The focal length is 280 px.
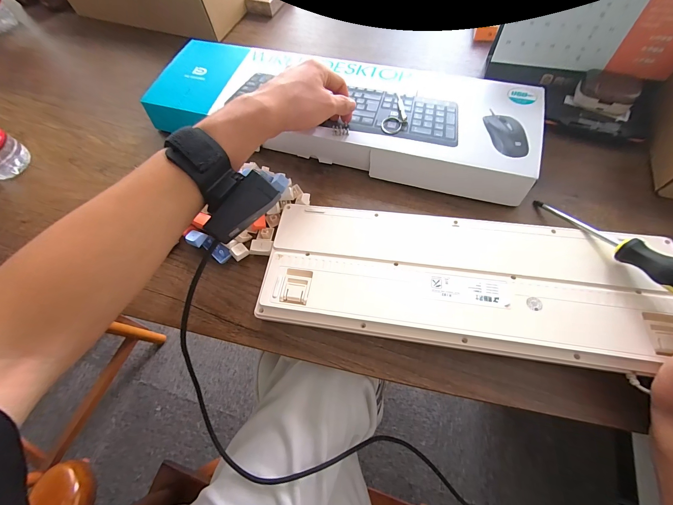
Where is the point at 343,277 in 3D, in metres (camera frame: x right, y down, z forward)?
(0.007, 0.026, 0.292)

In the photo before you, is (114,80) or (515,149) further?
(114,80)

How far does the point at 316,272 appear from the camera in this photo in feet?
0.968

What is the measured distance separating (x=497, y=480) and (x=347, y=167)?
1.030m

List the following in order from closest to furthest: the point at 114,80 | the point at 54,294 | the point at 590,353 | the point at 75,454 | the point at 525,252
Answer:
the point at 54,294
the point at 590,353
the point at 525,252
the point at 114,80
the point at 75,454

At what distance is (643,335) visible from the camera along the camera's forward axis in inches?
9.68

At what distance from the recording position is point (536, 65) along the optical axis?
398mm

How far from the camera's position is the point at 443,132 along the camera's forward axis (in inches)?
13.48

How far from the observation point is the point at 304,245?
12.44 inches

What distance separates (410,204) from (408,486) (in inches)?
35.20

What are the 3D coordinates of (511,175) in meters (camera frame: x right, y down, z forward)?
(0.197, -0.087, 0.320)

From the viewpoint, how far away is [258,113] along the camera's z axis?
0.248m

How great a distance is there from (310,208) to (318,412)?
22.7 centimetres

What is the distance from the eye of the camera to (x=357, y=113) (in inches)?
14.41

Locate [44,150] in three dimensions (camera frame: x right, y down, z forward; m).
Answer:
(-0.457, -0.160, 0.446)

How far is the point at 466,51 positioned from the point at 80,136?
0.643 metres

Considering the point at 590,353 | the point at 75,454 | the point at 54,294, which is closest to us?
the point at 54,294

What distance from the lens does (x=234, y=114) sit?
0.239 metres

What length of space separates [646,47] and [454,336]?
17.22 inches

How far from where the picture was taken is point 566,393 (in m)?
0.261

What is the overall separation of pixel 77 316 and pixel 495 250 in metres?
0.352

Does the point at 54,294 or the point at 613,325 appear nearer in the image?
the point at 54,294
